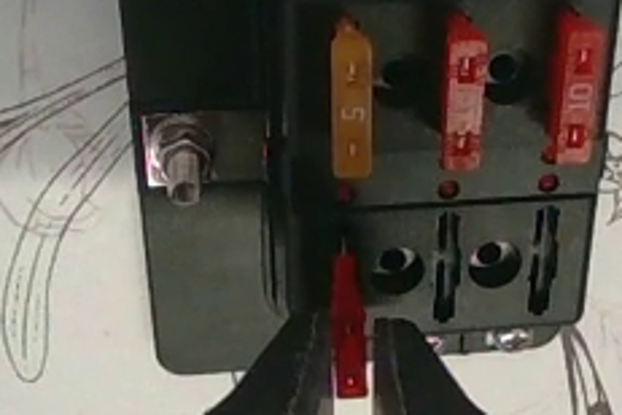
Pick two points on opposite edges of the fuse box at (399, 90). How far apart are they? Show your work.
Physical size ~ 7.1 cm
Edge pixels: (129, 113), (609, 73)
Size in pixels = sqrt((609 - 129)**2 + (113 - 73)**2) = 482 px
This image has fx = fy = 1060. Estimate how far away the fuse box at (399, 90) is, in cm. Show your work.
Distance = focal length * physical size / size in pixels = 1060 * 7.1 / 482 = 15.6 cm
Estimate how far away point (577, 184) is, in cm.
15.6
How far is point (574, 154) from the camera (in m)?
0.146
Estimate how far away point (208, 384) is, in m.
0.188
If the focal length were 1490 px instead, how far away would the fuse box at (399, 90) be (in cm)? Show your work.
Distance = focal length * physical size / size in pixels = 1490 * 7.1 / 482 = 21.9 cm
